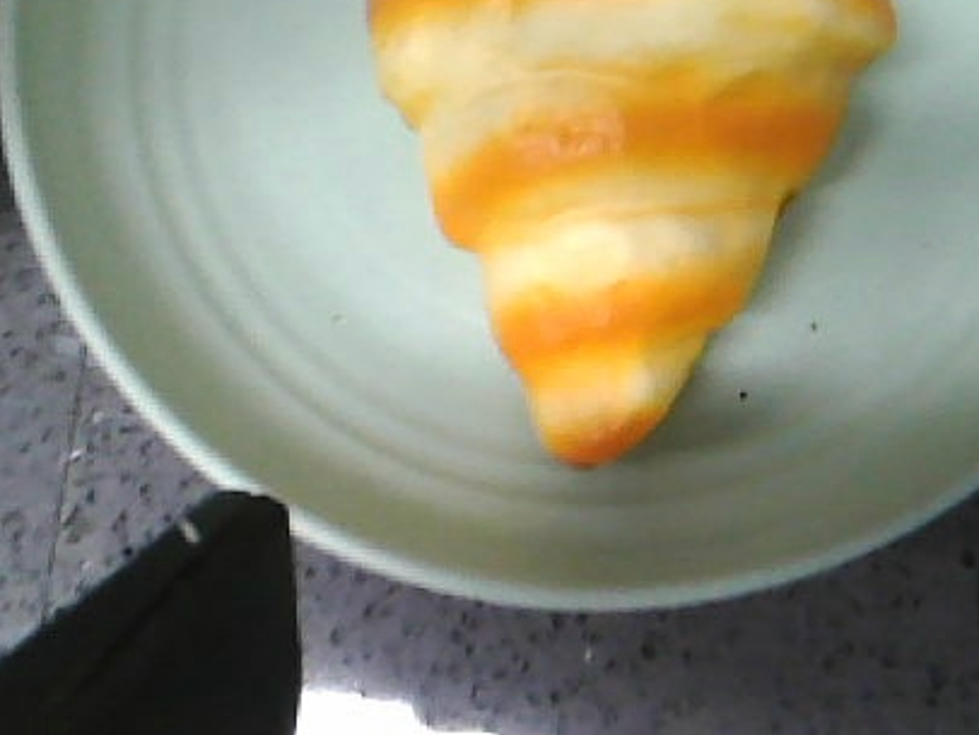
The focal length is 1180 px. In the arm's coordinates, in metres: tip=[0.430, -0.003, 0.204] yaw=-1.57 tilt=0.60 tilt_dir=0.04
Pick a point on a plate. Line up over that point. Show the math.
Plate: pixel (218, 177)
Going straight down, the gripper lands at: (650, 560)
Gap right in the image ≈ -0.075 m
Gap up in the image ≈ 0.066 m
Image right, in the arm's axes = (cos(yaw), sin(yaw)) = (cos(-1.57), sin(-1.57)) = (0.001, -1.000)
Image up, in the arm's axes = (-sin(yaw), cos(yaw)) = (1.000, 0.001)
Move = gap right × image right + gap up × image up = -0.075 × (0.001, -1.000) + 0.066 × (1.000, 0.001) = (0.066, 0.075) m
New position = tip + move = (0.430, -0.003) + (0.066, 0.075) = (0.496, 0.072) m
Distance to move = √(0.066² + 0.075²) = 0.100 m
Lined up to begin with (within 0.02 m)? 0.100 ≥ 0.02, so no
